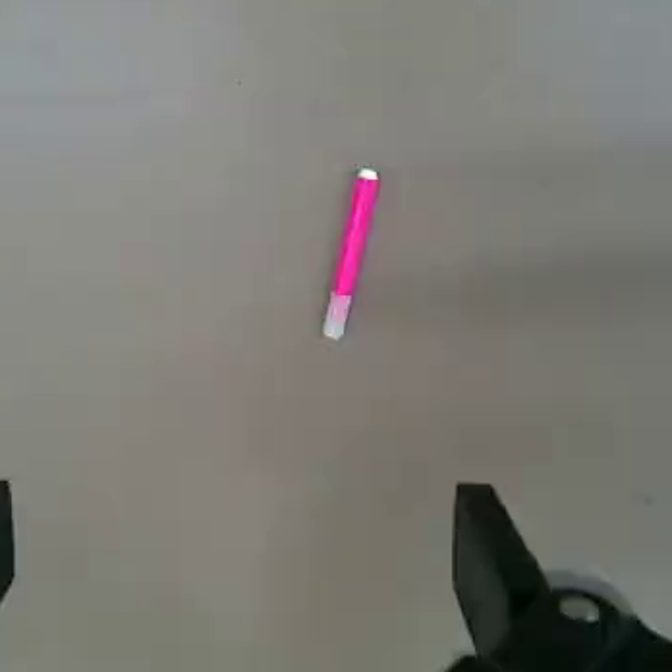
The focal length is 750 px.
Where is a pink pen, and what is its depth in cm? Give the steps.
Pixel: (365, 178)
Endpoints: (333, 339), (370, 169)
Apparent size = √((370 − 333)² + (339 − 169)²) = 174 px
Physical size ≈ 13.3 cm
Depth = focal length × physical size / apparent size = 750 × 13.3 / 174 = 57.3 cm
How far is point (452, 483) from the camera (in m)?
0.61
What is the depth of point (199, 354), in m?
0.60
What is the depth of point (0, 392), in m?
0.61
